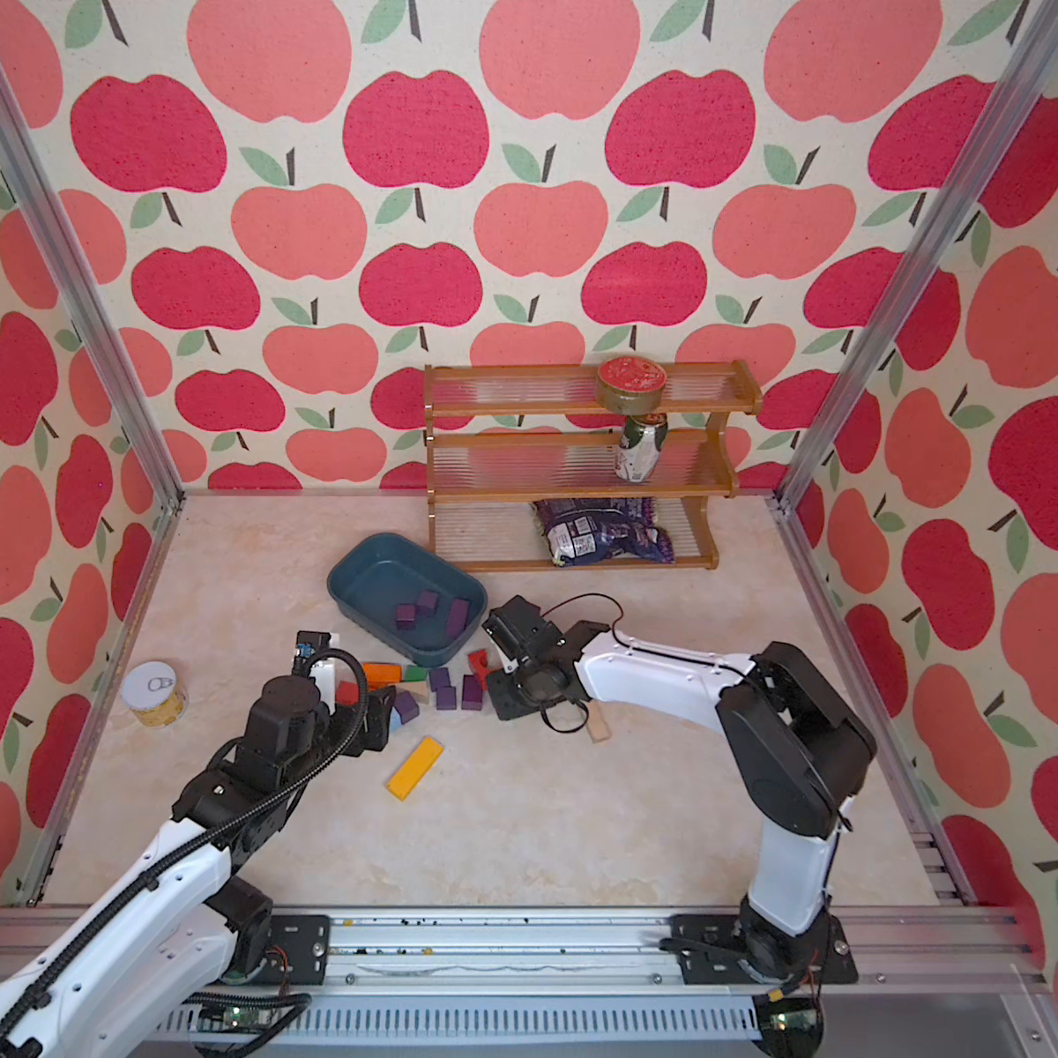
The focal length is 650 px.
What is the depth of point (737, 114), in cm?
80.7
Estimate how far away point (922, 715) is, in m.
0.947
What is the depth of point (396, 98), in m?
0.795
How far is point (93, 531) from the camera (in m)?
1.021
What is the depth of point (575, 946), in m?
0.773
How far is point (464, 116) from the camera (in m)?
0.812
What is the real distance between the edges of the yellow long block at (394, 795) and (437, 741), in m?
0.091
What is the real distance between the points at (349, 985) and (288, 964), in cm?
7.4
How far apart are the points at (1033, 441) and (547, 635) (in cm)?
60.6
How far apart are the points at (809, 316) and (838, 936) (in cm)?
86.2
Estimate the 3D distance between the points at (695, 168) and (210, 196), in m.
0.649
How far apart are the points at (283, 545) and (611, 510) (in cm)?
58.3
